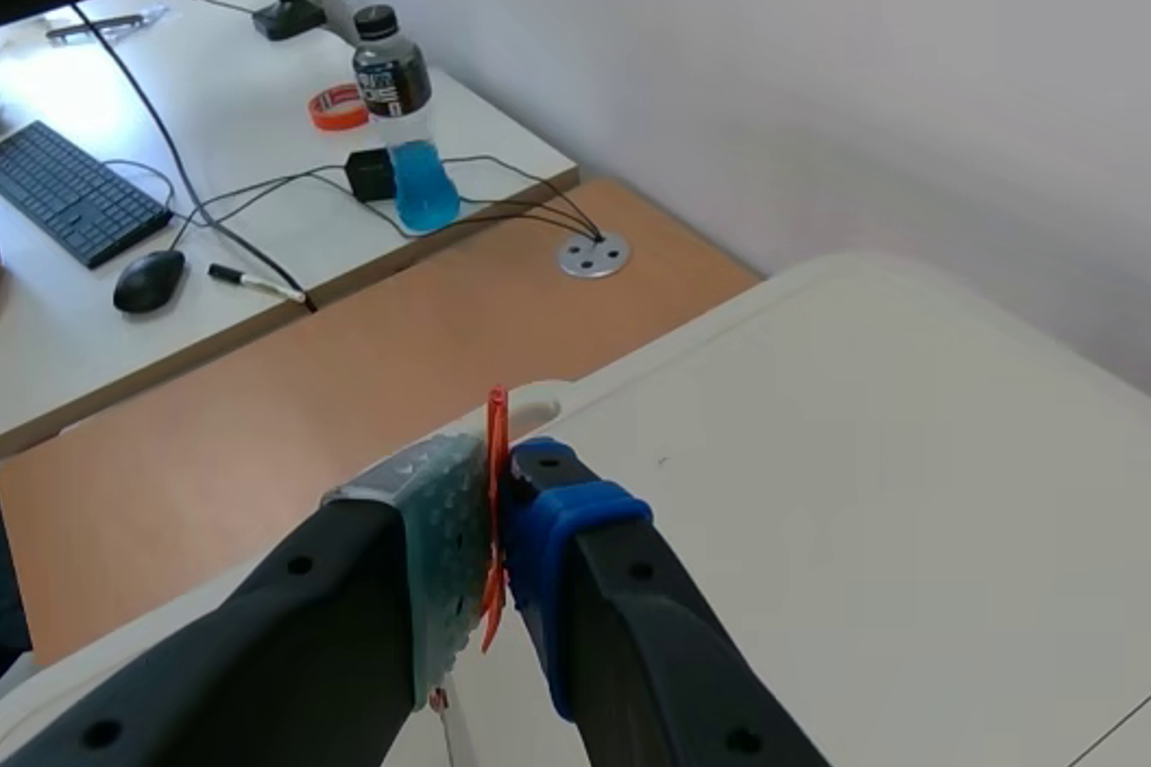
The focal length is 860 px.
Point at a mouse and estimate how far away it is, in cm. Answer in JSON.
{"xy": [149, 284], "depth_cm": 90.0}
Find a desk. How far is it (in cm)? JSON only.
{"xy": [90, 369], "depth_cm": 84.5}
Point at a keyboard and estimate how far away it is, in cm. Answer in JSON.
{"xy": [77, 192], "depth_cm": 106.2}
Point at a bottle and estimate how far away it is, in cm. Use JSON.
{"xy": [404, 116], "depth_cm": 85.5}
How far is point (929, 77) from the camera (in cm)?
57.4
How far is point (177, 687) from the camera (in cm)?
6.9
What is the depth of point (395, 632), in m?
0.101
